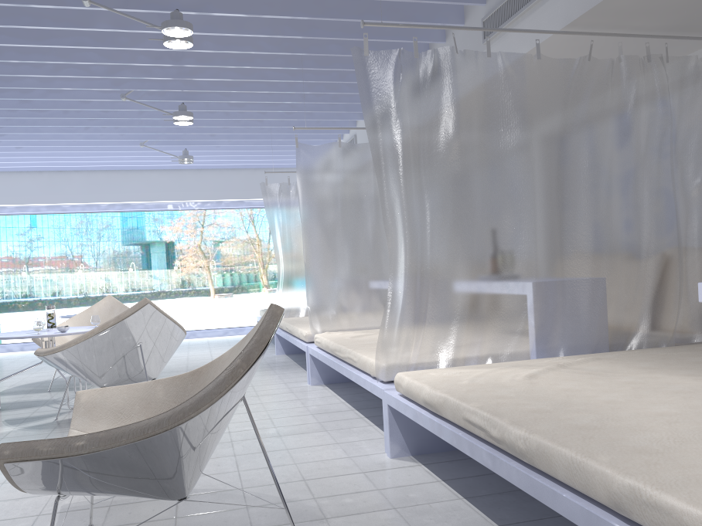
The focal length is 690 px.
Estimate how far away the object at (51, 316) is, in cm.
501.6
